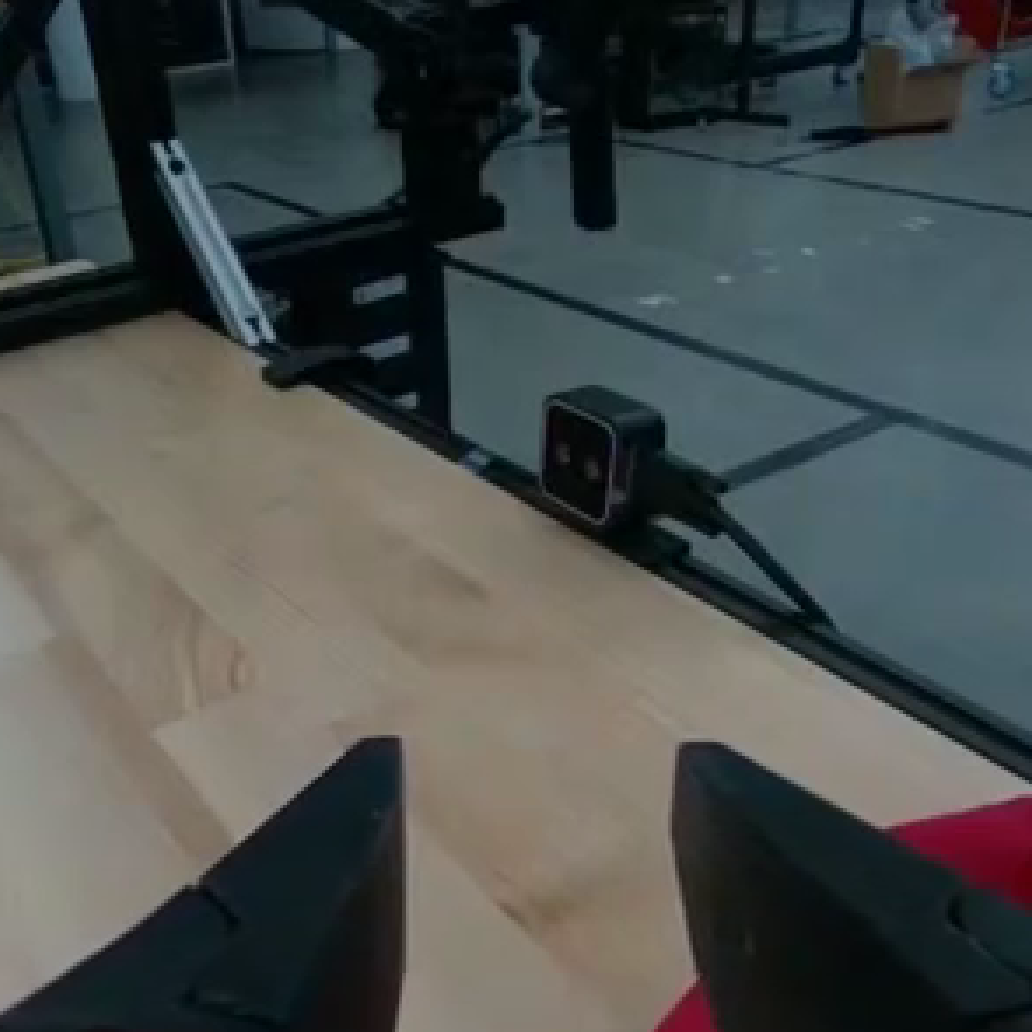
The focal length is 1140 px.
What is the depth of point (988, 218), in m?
3.262
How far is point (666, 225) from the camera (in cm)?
335.7
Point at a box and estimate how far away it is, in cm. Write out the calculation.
Position in the image: (914, 99)
Endpoints: (861, 88), (963, 84)
Span in the image = √((963 − 861)² + (88 − 84)²) = 102 px
Actual span ≈ 34.3 cm
Depth = focal length × actual span / span in the image = 1140 × 34.3 / 102 = 383.4 cm
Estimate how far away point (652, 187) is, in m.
3.777
